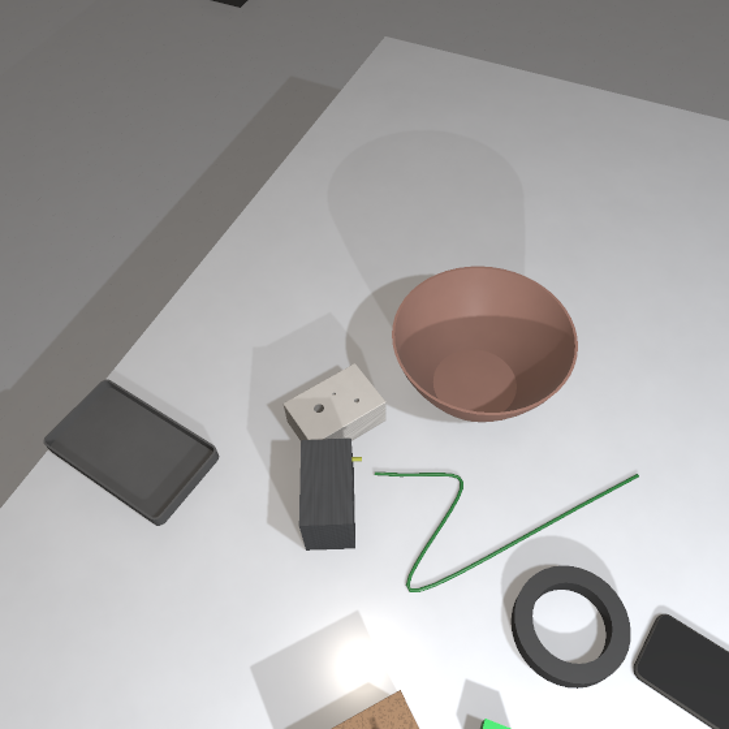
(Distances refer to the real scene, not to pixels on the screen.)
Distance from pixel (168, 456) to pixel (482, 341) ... 40.6 cm
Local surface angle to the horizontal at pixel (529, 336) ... 62 degrees
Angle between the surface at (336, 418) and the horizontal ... 0 degrees
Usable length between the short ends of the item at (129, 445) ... 17.8 cm
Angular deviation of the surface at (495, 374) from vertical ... 90 degrees
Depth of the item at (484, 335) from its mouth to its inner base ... 9.9 cm
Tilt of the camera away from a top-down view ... 34 degrees
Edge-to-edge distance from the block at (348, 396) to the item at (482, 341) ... 3.9 cm
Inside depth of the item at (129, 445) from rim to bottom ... 1.5 cm
